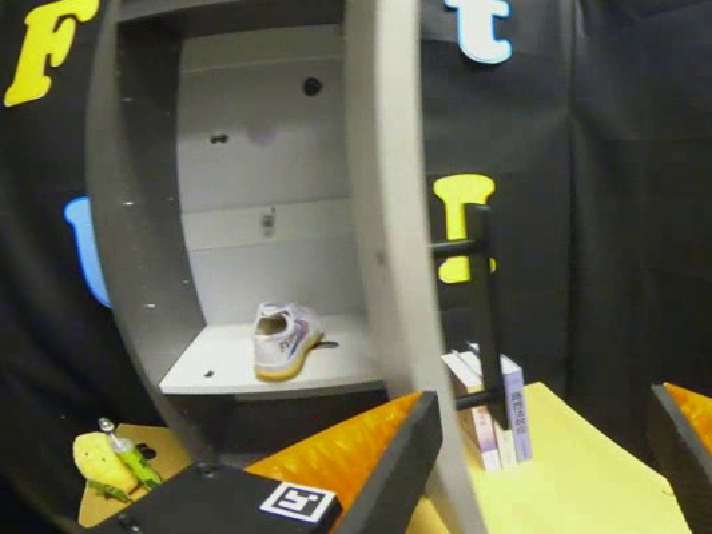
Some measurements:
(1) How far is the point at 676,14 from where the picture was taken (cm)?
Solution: 52 cm
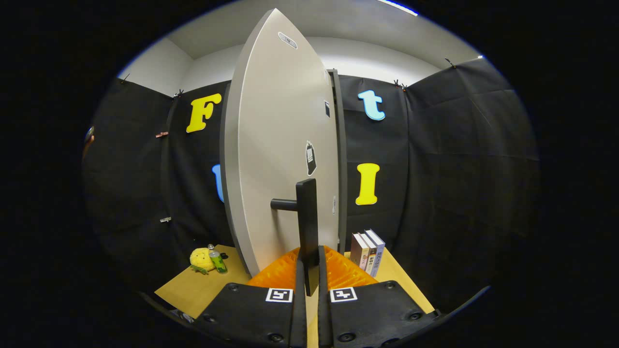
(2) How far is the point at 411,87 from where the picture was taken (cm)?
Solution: 70 cm
